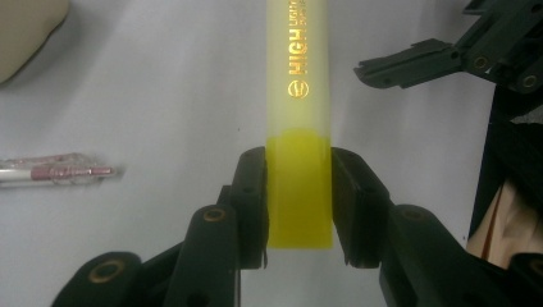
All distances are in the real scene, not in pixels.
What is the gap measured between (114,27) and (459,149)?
23.4cm

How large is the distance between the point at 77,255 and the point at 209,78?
0.391ft

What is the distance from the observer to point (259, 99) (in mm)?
173

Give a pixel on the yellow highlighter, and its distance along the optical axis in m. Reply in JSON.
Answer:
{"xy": [297, 128], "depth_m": 0.086}

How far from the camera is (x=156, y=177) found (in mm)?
153

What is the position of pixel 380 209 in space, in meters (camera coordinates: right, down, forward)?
(0.028, 0.014, 0.072)

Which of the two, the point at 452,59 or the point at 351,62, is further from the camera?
the point at 351,62

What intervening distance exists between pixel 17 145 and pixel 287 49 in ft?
0.513

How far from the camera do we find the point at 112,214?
5.74 inches

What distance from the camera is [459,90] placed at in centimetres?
19.2

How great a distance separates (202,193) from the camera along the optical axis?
154mm

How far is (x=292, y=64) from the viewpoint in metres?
0.089

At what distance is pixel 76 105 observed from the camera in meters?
0.158

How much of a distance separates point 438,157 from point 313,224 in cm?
13.6

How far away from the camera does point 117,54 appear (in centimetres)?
16.9

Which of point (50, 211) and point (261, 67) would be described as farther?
point (261, 67)

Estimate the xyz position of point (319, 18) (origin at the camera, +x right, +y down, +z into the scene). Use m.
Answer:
(0.016, -0.046, 0.094)
